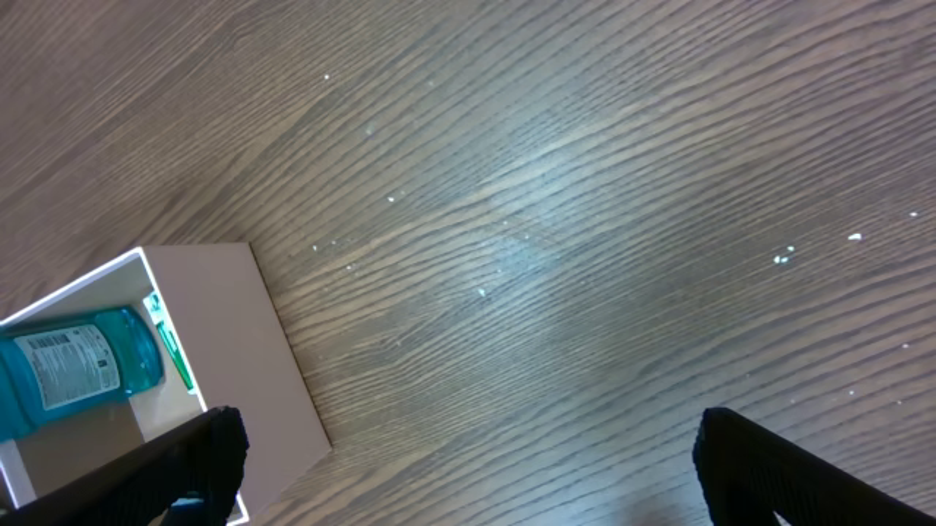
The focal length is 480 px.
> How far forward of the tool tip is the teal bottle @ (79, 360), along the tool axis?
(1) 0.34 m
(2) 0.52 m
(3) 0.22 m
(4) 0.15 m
(3) 0.22 m
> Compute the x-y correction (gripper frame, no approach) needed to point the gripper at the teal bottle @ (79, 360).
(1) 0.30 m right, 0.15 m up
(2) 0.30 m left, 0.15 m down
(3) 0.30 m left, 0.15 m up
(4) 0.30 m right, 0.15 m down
(2) 0.30 m left, 0.15 m down
